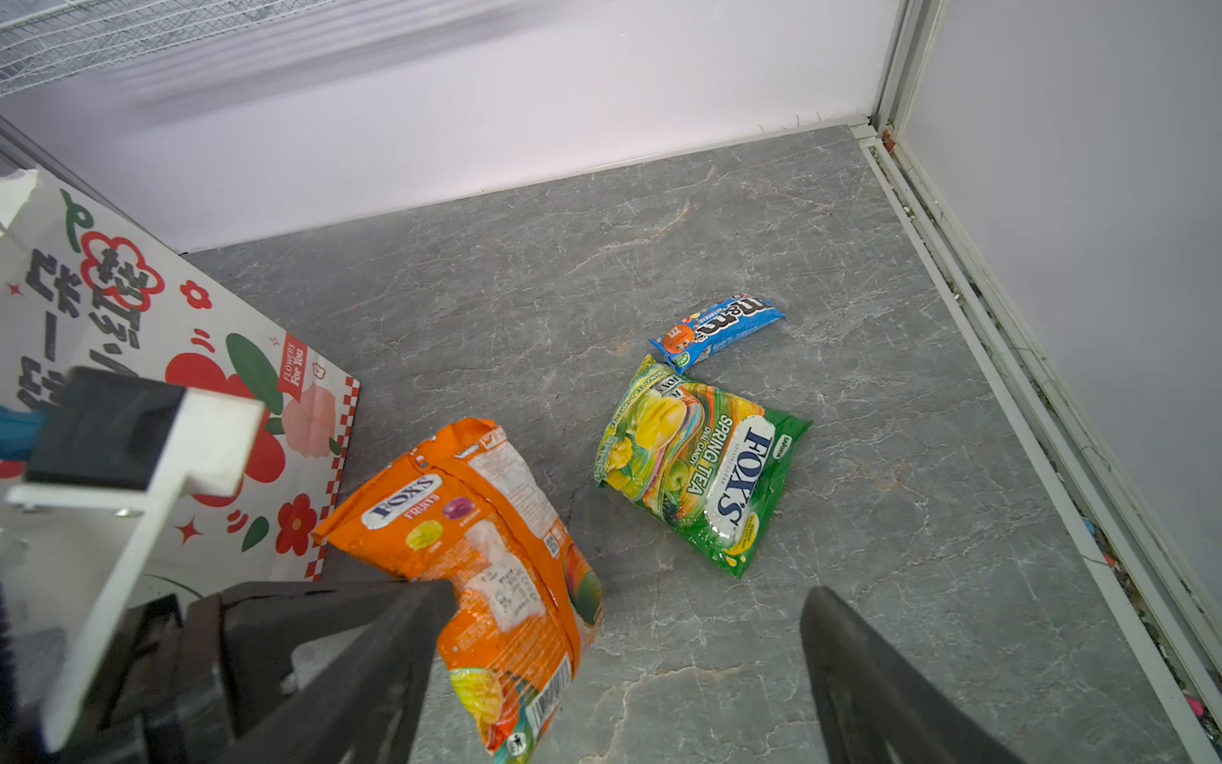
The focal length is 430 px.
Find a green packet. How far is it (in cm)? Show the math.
Pixel: (694, 449)
Opposite edges: (608, 425), (777, 501)
Apparent size = √((777 − 608)² + (501 − 425)²) = 185 px
True size ≈ 14.3 cm
Depth = focal length × true size ÷ apparent size = 430 × 14.3 ÷ 185 = 33.2 cm
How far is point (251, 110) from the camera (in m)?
0.588
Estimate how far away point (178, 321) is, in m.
0.310
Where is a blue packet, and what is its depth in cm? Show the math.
Pixel: (715, 327)
Opposite edges: (663, 357), (766, 300)
Apparent size = √((766 − 663)² + (357 − 300)²) = 118 px
True size ≈ 10.8 cm
Depth = focal length × true size ÷ apparent size = 430 × 10.8 ÷ 118 = 39.4 cm
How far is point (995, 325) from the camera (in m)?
0.417
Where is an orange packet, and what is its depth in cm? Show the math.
Pixel: (456, 518)
Opposite edges: (393, 463), (568, 683)
Apparent size = √((568 − 393)² + (683 − 463)²) = 281 px
True size ≈ 14.0 cm
Depth = focal length × true size ÷ apparent size = 430 × 14.0 ÷ 281 = 21.4 cm
